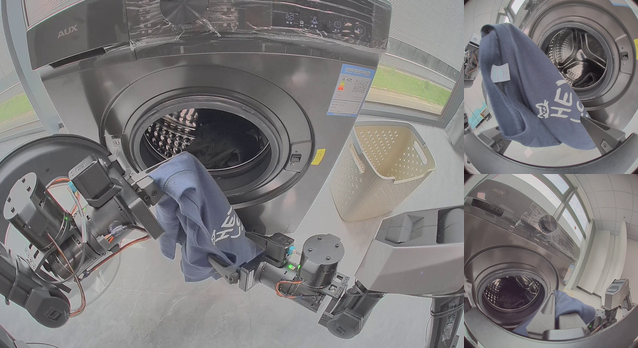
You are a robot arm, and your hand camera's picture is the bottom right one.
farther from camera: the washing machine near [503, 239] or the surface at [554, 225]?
The surface at [554, 225].

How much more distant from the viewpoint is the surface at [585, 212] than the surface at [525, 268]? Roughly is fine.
Roughly 134 centimetres.

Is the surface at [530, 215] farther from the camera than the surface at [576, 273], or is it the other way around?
The surface at [576, 273].

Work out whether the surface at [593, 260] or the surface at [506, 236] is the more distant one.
The surface at [593, 260].

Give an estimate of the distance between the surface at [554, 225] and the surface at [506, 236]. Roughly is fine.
Roughly 15 centimetres.

